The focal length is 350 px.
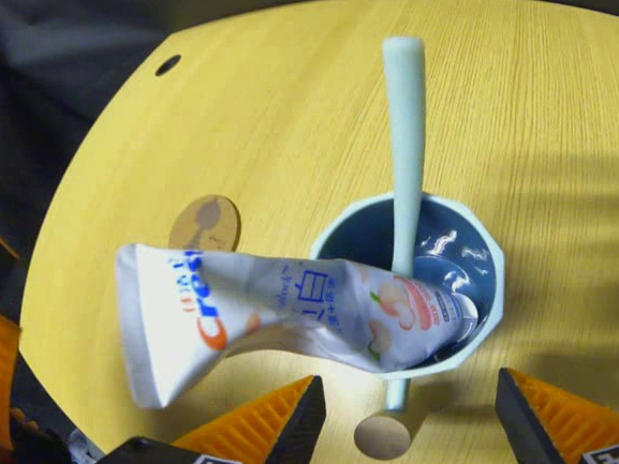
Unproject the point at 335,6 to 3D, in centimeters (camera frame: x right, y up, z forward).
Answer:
(0.8, 35.7, 38.9)

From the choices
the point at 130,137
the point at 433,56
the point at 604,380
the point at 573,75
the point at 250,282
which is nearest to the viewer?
the point at 250,282

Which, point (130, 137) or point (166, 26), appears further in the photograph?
point (166, 26)

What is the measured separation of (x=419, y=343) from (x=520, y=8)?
427 millimetres

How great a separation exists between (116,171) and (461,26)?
480 mm

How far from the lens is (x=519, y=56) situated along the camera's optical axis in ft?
0.791

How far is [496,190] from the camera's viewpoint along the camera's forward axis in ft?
0.684

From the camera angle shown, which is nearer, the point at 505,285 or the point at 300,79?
the point at 505,285

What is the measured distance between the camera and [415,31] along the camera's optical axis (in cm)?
30.5

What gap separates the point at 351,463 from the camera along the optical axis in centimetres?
18.4

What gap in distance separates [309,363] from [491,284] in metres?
0.154

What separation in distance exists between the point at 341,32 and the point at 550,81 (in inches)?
9.92

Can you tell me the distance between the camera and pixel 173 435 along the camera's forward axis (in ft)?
0.826

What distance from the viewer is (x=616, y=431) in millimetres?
56

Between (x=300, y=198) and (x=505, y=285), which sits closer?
(x=505, y=285)

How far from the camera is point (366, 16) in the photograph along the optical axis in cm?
35.1

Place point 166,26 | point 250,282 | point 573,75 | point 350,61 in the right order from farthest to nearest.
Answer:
point 166,26, point 350,61, point 573,75, point 250,282

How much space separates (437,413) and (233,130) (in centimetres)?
33.8

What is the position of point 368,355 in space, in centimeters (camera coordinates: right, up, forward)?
(1.7, -4.4, 10.0)

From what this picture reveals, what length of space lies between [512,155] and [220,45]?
0.470 metres

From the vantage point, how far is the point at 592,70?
204mm

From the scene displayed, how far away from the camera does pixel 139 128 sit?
0.446m

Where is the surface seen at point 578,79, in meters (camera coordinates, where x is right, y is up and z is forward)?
(0.226, 0.162, 0.207)
